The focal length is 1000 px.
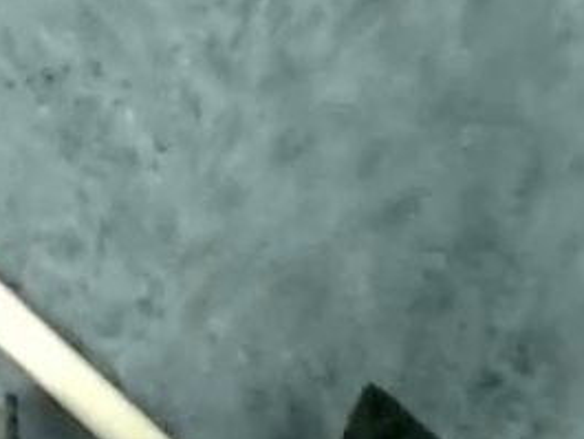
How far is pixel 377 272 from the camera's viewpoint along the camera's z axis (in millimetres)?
151

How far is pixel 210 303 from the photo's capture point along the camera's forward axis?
0.482 feet

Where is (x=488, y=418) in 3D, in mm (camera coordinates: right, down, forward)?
(29, 30, 159)

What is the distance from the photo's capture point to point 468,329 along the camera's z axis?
0.156m

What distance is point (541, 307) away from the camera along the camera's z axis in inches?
6.20

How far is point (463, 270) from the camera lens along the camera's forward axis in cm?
15.4

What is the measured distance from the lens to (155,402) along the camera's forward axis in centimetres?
14.8

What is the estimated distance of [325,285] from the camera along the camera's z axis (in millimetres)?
150

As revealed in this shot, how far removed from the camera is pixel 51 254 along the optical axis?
140 millimetres

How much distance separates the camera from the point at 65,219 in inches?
5.49
